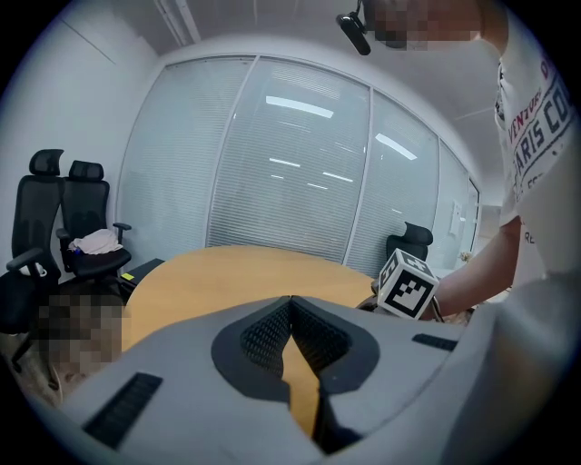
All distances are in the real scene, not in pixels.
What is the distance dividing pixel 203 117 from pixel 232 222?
86.5cm

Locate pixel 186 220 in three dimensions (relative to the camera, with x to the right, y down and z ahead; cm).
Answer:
(-75.9, -7.7, 86.5)

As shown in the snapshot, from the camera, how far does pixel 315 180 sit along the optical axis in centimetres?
92.3

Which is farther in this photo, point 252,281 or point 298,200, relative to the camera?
point 298,200

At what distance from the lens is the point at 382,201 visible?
0.998m

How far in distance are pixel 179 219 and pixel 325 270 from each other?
106.8 centimetres

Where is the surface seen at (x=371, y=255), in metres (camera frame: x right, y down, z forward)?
(0.692, 0.212, 1.055)

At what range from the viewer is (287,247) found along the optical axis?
97.2 cm

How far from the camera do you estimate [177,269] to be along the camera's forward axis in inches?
14.81

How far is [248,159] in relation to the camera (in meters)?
0.855

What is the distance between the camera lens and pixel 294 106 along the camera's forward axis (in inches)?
32.42

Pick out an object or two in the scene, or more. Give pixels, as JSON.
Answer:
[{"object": "window blinds", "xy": [290, 172]}]

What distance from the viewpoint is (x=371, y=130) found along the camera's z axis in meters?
0.901

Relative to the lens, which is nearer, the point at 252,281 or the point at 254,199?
the point at 252,281

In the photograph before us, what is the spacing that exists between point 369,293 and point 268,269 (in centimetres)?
44.8

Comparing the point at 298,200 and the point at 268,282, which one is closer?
the point at 268,282

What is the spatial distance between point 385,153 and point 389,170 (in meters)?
0.155

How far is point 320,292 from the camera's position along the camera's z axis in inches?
18.44
